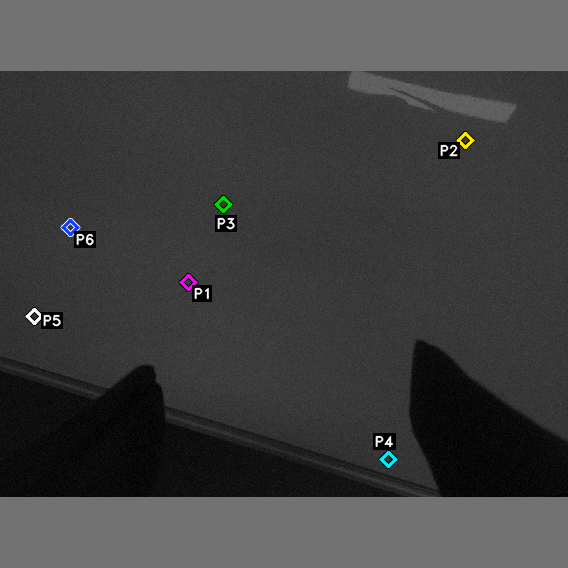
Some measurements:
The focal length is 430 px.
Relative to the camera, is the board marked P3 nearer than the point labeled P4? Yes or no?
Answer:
Yes
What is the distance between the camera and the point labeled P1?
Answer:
Approximately 371 mm.
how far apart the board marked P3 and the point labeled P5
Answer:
That's roughly 236 mm.
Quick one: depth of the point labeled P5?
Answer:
425 mm or so.
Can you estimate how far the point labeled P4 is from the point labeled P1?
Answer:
Close to 236 mm.
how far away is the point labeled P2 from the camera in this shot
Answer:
Depth: 282 mm.
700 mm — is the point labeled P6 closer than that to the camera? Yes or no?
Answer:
Yes
